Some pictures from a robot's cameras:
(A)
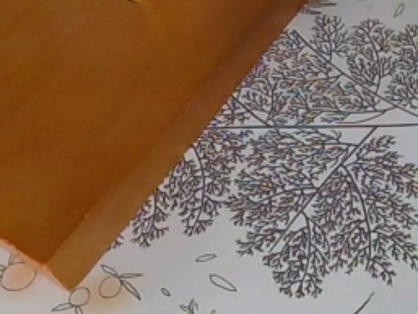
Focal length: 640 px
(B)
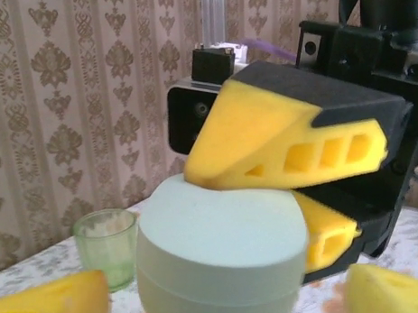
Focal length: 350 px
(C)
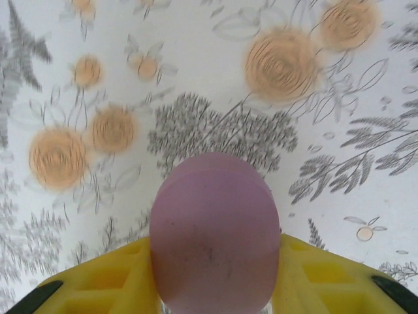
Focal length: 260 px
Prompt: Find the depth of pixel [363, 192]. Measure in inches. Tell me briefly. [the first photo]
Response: Roughly 7.3 inches from the viewpoint.

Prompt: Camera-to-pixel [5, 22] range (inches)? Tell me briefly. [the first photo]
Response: The camera is 9.9 inches from pixel [5, 22].

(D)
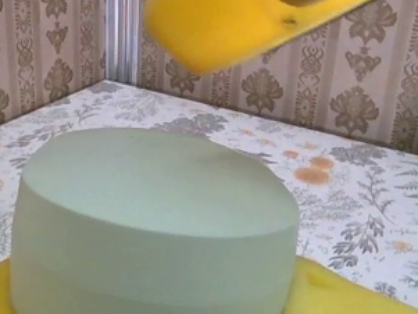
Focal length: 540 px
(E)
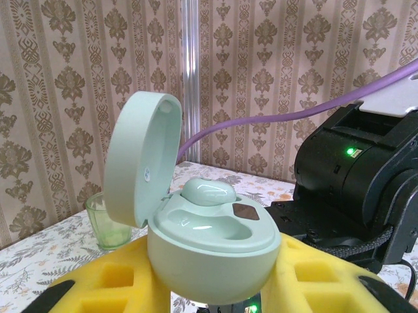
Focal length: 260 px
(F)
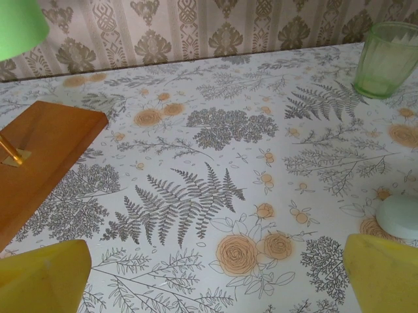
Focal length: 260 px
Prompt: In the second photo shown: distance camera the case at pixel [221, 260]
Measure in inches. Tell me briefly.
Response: The camera is 3.0 inches from the case at pixel [221, 260].

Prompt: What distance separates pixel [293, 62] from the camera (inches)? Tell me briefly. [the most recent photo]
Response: 19.1 inches from the camera.

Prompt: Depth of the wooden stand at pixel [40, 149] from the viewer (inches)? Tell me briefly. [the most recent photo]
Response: Its depth is about 12.7 inches.

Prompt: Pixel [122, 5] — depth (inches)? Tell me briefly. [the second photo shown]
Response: That's 26.4 inches.

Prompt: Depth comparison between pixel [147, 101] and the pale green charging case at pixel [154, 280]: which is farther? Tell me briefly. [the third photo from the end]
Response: Looks like pixel [147, 101].

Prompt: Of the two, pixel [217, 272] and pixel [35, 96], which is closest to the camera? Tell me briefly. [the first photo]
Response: Pixel [217, 272] is closest.

